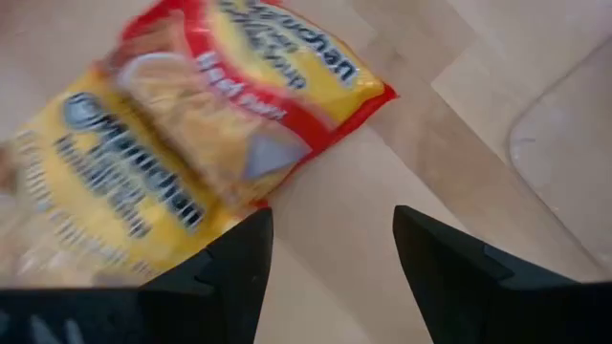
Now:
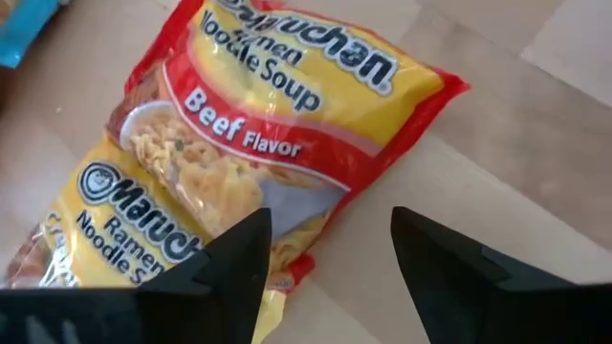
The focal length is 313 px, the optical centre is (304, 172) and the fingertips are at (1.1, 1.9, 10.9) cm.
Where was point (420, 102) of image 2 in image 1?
[367, 100]
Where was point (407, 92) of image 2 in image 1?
[361, 91]
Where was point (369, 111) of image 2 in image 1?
[336, 98]
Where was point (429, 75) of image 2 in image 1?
[377, 83]
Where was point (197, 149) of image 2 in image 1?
[202, 99]
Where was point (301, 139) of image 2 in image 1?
[287, 108]
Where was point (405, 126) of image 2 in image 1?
[355, 114]
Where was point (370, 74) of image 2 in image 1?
[341, 73]
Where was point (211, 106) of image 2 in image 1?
[221, 68]
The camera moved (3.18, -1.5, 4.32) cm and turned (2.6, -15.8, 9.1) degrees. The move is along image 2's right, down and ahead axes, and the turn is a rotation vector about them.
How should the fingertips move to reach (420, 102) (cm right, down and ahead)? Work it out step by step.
Match in image 1: (367, 100)
Lens distortion: small
With the camera's turn undone = (367, 100) rotated by (-2.6, 15.8, -9.1) degrees = (450, 92)
Shift in x = 450 - 420 = 30 px
Pixels from centre = 450 - 304 = 146 px
Depth = (focal length * move right - pixels from centre * move ahead) / shift = (313 * 3.18 - 146 * 4.32) / 30 = (995.34 - 630.72) / 30 = 364.62 / 30 = 12.2 cm
Right of the camera = (x - centre x) * depth / focal length = (420 - 304) * 12.2 / 313 = 4.5 cm
Down from the camera = (y - centre y) * depth / focal length = (102 - 172) * 12.2 / 313 = -2.7 cm
Offset = (right, down, depth) - fingertips = (4.5, -2.7, 12.2) - (1.1, 1.9, 10.9) = (3.4, -4.6, 1.3) cm
Between the fingers? no
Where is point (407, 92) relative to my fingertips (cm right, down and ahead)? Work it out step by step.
Match in image 1: (361, 91)
Lens distortion: small
With the camera's turn undone = (361, 91) rotated by (-2.6, 15.8, -9.1) degrees = (442, 84)
Shift in x = 442 - 407 = 35 px
Pixels from centre = 442 - 304 = 138 px
Depth = (focal length * move right - pixels from centre * move ahead) / shift = (313 * 3.18 - 138 * 4.32) / 35 = (995.34 - 596.16) / 35 = 399.18 / 35 = 11.4 cm
Right of the camera = (x - centre x) * depth / focal length = (407 - 304) * 11.4 / 313 = 3.8 cm
Down from the camera = (y - centre y) * depth / focal length = (92 - 172) * 11.4 / 313 = -2.9 cm
Offset = (right, down, depth) - fingertips = (3.8, -2.9, 11.4) - (1.1, 1.9, 10.9) = (2.7, -4.8, 0.5) cm
Between the fingers? no
